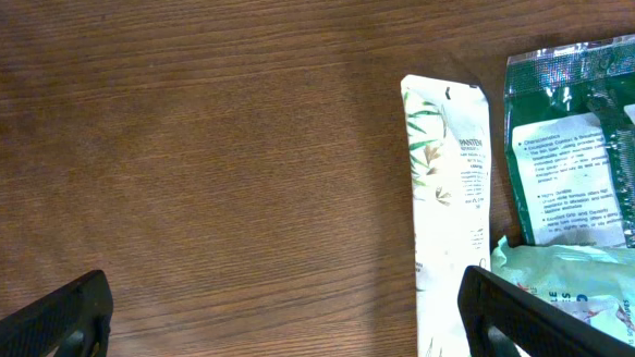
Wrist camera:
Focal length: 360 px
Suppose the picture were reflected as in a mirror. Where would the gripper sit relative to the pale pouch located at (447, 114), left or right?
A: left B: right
B
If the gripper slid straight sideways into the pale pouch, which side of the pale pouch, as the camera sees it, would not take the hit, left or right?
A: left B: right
B
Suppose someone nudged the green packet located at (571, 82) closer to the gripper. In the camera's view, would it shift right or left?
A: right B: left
B
